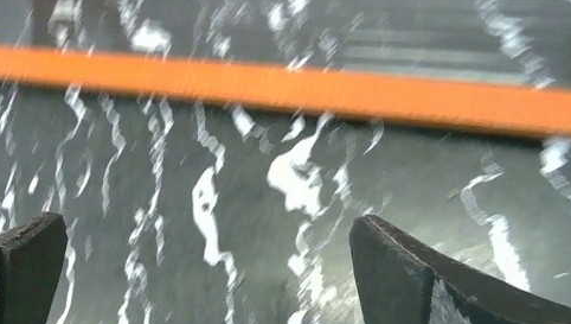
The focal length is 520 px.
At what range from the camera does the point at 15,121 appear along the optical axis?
0.338 m

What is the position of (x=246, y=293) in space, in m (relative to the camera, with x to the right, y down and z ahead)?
(-0.021, 0.068, 0.266)

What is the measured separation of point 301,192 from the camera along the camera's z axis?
0.903 ft

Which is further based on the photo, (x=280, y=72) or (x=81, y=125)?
(x=81, y=125)

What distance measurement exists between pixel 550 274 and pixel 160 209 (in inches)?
7.77

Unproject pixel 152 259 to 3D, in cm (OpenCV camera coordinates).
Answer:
(-7.6, 5.5, 28.4)

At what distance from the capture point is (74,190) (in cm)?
31.0

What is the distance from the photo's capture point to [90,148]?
0.316 meters

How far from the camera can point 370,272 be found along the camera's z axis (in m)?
0.132

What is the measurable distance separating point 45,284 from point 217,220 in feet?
0.515

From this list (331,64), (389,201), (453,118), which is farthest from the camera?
(331,64)

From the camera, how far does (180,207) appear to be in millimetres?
290

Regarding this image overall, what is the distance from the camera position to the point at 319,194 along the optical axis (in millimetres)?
273

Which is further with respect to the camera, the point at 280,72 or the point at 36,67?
the point at 36,67

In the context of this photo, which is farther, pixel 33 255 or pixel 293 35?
pixel 293 35

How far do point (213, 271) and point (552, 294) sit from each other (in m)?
0.159

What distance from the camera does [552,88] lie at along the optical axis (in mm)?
259

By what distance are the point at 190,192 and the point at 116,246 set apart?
0.054m

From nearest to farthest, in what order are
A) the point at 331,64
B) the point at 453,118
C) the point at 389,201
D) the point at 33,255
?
the point at 33,255 → the point at 453,118 → the point at 389,201 → the point at 331,64

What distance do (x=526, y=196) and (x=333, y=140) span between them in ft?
0.312

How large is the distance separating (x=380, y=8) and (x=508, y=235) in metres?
0.136

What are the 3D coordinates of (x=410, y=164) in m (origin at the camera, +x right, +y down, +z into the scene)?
(0.062, 0.001, 0.266)

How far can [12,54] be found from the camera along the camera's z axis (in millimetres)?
324
